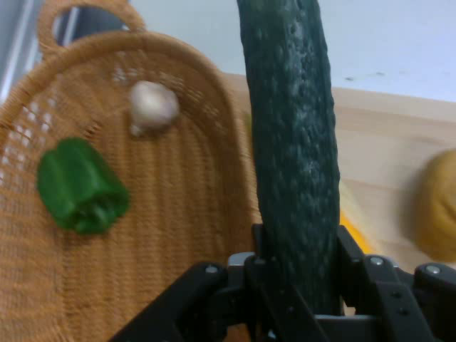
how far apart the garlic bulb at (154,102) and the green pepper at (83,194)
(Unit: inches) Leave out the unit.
4.6

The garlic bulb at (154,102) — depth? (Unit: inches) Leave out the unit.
17.3

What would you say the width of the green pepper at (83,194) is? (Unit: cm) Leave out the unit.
6.8

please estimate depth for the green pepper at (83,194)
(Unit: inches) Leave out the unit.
15.4

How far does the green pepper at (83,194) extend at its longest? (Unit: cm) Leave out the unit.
9.6

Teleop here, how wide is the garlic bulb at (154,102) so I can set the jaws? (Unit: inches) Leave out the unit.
1.9

